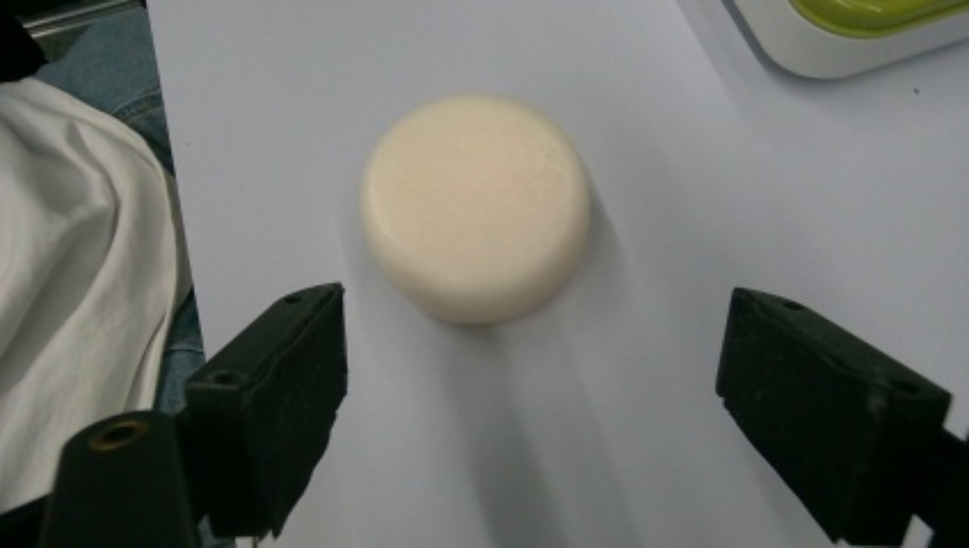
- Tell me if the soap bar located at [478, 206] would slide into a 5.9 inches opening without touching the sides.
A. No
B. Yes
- B.
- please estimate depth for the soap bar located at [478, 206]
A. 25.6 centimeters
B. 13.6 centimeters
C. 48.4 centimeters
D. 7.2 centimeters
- B.
